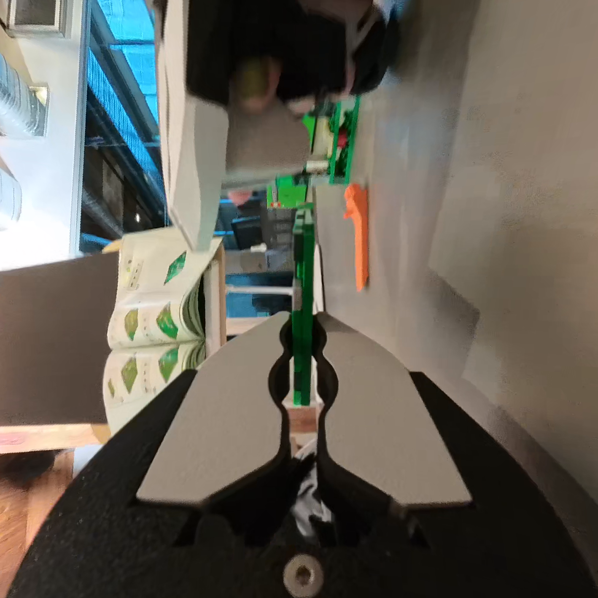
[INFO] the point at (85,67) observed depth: 329.2cm.
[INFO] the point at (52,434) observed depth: 240.3cm.
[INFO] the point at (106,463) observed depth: 6.6cm.
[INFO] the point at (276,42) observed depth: 13.2cm.
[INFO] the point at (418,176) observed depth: 15.8cm.
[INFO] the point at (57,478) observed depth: 337.5cm.
